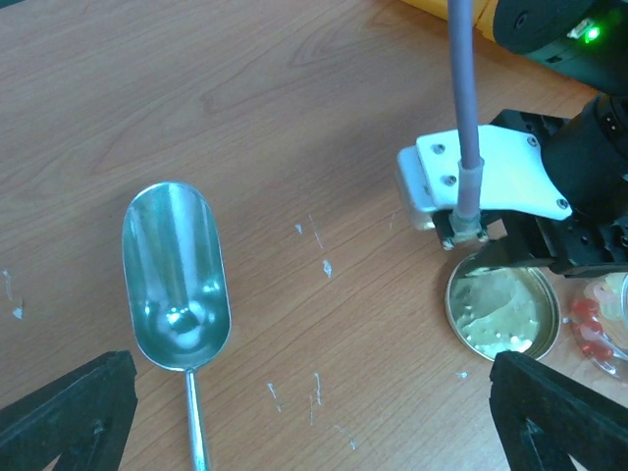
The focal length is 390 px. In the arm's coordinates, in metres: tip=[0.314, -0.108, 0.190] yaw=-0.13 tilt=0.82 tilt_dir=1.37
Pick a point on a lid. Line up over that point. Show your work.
Lid: at (502, 309)
Going straight down, the gripper lands at: (294, 385)
Gap right in the image ≈ 0.157 m
Gap up in the image ≈ 0.054 m
Image right, in the arm's axes = (cos(yaw), sin(yaw)) = (cos(-0.13), sin(-0.13)) = (0.992, -0.130)
Image up, in the arm's axes = (-sin(yaw), cos(yaw)) = (0.130, 0.992)
Move = gap right · image right + gap up · image up = 0.157 · (0.992, -0.130) + 0.054 · (0.130, 0.992) = (0.163, 0.033) m
New position = tip + move = (0.314, -0.108) + (0.163, 0.033) = (0.477, -0.075) m
Distance to move = √(0.163² + 0.033²) = 0.166 m
Already lined up (within 0.02 m)? 0.166 ≥ 0.02, so no
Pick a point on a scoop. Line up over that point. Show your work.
Scoop: at (171, 244)
Going straight down, the gripper lands at: (294, 385)
Gap right in the image ≈ -0.078 m
Gap up in the image ≈ 0.080 m
Image right, in the arm's axes = (cos(yaw), sin(yaw)) = (cos(-0.13), sin(-0.13)) = (0.992, -0.130)
Image up, in the arm's axes = (-sin(yaw), cos(yaw)) = (0.130, 0.992)
Move = gap right · image right + gap up · image up = -0.078 · (0.992, -0.130) + 0.080 · (0.130, 0.992) = (-0.067, 0.089) m
New position = tip + move = (0.314, -0.108) + (-0.067, 0.089) = (0.247, -0.019) m
Distance to move = √((-0.067)² + 0.089²) = 0.111 m
Already lined up (within 0.02 m)? 0.111 ≥ 0.02, so no
